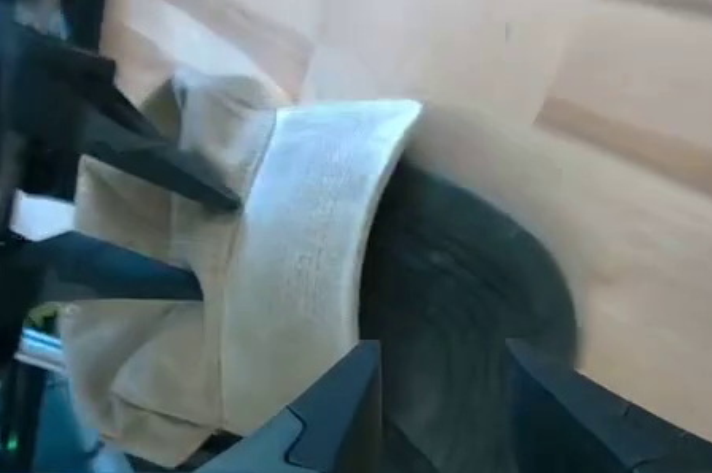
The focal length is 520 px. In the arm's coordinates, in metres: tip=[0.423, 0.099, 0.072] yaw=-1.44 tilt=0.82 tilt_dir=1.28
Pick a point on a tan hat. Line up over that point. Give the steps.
Tan hat: pixel (175, 348)
Spot straight below the gripper: (608, 332)
Offset right in the picture ≈ -0.154 m
Offset up in the picture ≈ -0.016 m
Picture right, in the arm's axes = (cos(yaw), sin(yaw)) = (cos(-1.44), sin(-1.44)) = (0.130, -0.991)
Picture up, in the arm's axes = (-sin(yaw), cos(yaw)) = (0.991, 0.130)
Move = offset right * picture right + offset up * picture up = -0.154 * (0.130, -0.991) + (-0.016) * (0.991, 0.130) = (-0.036, 0.151) m
New position = tip + move = (0.423, 0.099) + (-0.036, 0.151) = (0.387, 0.250) m
Length of the move = sqrt((-0.036)^2 + 0.151^2) = 0.155 m
Already lined up (within 0.02 m)? 0.155 >= 0.02, so no
